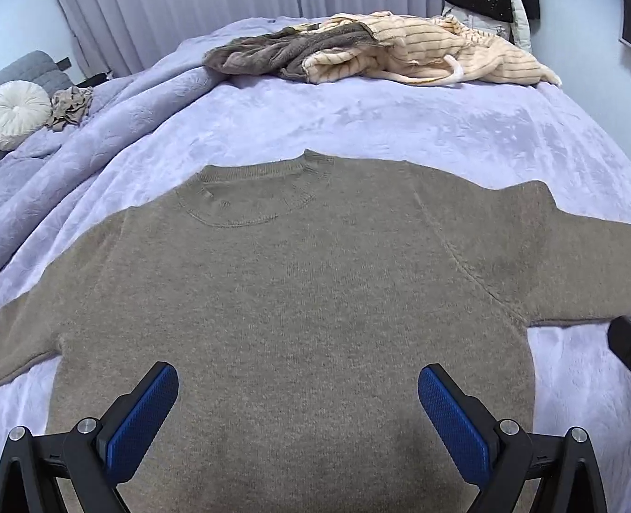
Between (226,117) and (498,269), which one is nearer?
(498,269)

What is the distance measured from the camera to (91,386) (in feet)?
0.572

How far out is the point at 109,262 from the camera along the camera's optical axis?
0.825 feet

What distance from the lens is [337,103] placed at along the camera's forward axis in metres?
0.365

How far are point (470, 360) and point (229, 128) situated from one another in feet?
1.307

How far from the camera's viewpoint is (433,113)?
0.335 meters

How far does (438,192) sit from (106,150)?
523 millimetres

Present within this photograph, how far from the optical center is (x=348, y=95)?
0.373m

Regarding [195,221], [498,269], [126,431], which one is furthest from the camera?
[195,221]

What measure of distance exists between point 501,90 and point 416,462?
0.632m

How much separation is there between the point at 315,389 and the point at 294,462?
0.161ft

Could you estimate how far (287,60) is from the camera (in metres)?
0.451

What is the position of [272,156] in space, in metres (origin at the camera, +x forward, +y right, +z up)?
(0.321, -0.048, 0.117)

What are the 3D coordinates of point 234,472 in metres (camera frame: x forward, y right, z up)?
(0.137, -0.048, -0.132)

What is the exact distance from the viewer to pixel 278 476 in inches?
5.28

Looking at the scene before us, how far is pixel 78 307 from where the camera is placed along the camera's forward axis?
0.715 ft

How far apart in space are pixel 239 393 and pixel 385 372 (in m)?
0.096

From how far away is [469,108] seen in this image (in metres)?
0.349

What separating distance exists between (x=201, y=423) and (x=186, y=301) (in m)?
0.101

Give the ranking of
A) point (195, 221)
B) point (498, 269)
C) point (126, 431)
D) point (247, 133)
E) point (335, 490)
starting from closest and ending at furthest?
point (126, 431) < point (335, 490) < point (498, 269) < point (195, 221) < point (247, 133)

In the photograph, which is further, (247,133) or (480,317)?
(247,133)

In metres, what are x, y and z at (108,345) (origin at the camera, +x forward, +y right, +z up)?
(0.199, -0.183, -0.075)

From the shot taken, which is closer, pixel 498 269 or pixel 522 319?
pixel 522 319
